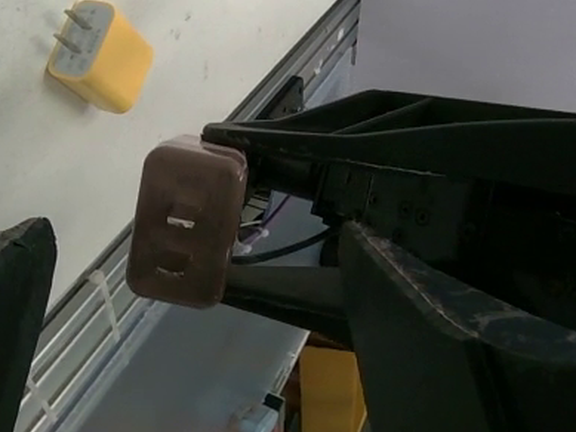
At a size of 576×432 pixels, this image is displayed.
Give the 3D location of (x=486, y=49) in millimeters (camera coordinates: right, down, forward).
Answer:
(234, -199, 708)

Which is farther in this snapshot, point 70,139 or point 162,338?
point 162,338

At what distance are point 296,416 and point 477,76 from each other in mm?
813

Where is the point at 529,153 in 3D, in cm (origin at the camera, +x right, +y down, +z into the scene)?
(6.2, -1.7, 15.8)

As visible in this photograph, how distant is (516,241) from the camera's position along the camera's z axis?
0.606 ft

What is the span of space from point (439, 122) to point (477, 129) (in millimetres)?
38

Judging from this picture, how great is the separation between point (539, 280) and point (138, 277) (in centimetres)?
11.5

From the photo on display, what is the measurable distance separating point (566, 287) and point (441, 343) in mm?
110

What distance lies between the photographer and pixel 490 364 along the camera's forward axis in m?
0.07

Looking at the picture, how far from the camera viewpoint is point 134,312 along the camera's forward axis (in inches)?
16.81

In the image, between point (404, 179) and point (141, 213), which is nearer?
point (141, 213)

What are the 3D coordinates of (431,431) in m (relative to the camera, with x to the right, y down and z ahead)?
(0.019, 0.029, 0.084)

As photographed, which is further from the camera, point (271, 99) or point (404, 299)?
point (271, 99)

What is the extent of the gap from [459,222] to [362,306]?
9.0cm

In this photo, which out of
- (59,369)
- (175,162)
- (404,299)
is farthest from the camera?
(59,369)

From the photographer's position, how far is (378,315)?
4.25 inches

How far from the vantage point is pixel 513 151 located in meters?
0.16

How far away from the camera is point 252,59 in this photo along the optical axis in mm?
492

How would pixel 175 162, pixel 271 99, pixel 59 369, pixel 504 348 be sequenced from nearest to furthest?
pixel 504 348
pixel 175 162
pixel 59 369
pixel 271 99

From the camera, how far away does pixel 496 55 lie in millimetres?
710

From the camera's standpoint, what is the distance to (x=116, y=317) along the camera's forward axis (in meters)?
0.41

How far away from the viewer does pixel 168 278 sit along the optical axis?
151mm
